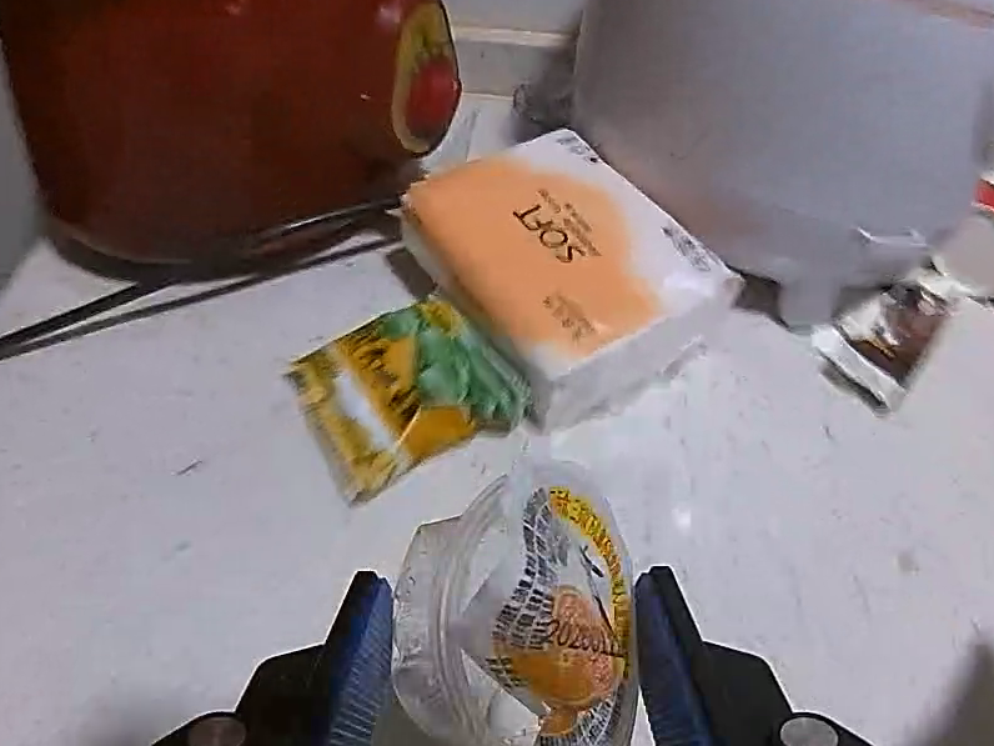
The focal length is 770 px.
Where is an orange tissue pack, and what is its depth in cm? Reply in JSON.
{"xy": [562, 266], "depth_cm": 27.7}
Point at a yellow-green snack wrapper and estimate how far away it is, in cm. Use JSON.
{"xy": [406, 397], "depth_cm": 26.1}
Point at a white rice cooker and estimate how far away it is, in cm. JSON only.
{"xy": [812, 35], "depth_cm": 23.3}
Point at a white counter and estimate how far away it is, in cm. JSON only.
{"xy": [113, 522], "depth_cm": 23.3}
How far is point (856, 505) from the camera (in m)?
0.268
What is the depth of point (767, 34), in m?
0.240
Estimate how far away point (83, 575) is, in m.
0.219
